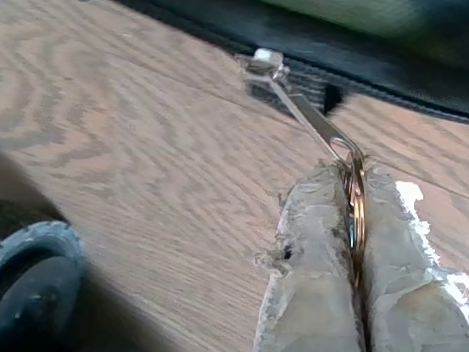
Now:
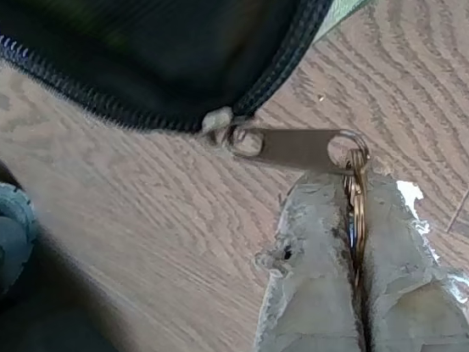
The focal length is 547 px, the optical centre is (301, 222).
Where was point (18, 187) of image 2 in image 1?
[68, 223]
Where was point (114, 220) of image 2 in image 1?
[181, 251]
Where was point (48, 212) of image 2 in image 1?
[100, 247]
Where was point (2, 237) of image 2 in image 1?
[58, 277]
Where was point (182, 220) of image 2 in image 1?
[264, 246]
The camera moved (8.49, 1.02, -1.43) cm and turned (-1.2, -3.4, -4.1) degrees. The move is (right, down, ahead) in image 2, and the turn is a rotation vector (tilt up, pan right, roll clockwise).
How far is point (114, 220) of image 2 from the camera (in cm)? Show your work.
In image 1: (181, 251)
Lens distortion: small
With the camera's turn undone = (181, 251) rotated by (1.2, 3.4, 4.1) degrees = (213, 232)
Shift in x = 213 - 114 = 99 px
Pixels from centre = 213 - 301 = -88 px
Depth = (focal length * move right - pixels from centre * move ahead) / shift = (547 * 8.49 - (-88) * (-1.43)) / 99 = (4644.03 - 125.84) / 99 = 4518.19 / 99 = 45.6 cm
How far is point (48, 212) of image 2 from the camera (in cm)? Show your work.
In image 1: (100, 247)
Lens distortion: small
With the camera's turn undone = (100, 247) rotated by (1.2, 3.4, 4.1) degrees = (135, 222)
Shift in x = 135 - 48 = 87 px
Pixels from centre = 135 - 301 = -166 px
Depth = (focal length * move right - pixels from centre * move ahead) / shift = (547 * 8.49 - (-166) * (-1.43)) / 87 = (4644.03 - 237.38) / 87 = 4406.65 / 87 = 50.7 cm
